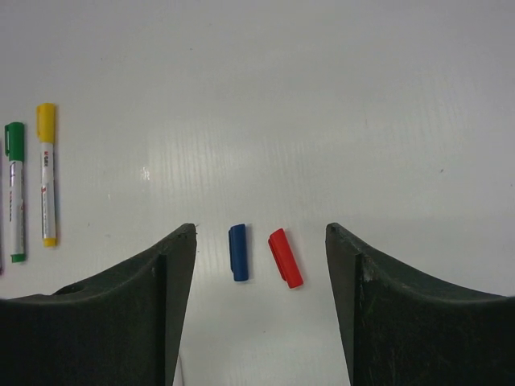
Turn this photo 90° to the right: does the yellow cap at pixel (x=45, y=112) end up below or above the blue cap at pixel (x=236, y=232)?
Above.

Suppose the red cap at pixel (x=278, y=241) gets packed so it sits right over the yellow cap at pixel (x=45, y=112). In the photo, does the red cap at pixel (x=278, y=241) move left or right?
Left.

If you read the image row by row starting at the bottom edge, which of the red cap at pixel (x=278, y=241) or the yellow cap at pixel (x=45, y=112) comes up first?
The red cap.

